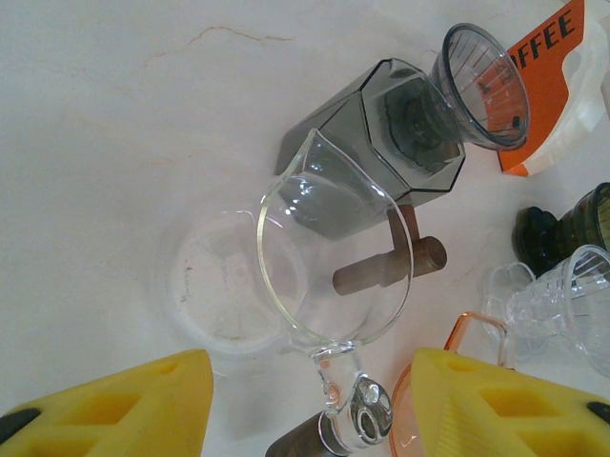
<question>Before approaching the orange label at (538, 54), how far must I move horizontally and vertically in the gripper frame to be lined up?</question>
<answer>23.3 cm right, 6.8 cm up</answer>
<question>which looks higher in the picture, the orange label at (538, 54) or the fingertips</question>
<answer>the orange label at (538, 54)</answer>
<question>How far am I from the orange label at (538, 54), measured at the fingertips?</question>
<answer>~42.5 cm</answer>
